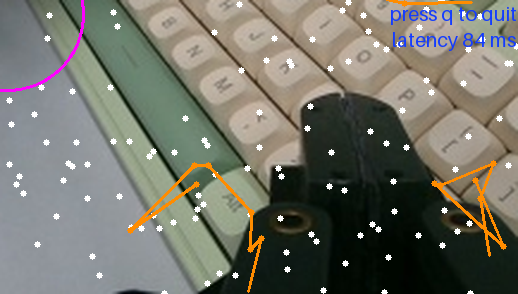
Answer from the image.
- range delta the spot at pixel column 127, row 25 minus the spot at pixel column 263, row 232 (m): 0.12
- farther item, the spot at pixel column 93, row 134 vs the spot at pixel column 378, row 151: spot at pixel column 93, row 134
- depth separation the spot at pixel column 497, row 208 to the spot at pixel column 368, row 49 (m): 0.03
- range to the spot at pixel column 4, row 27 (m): 0.25
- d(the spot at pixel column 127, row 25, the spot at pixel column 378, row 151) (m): 0.13
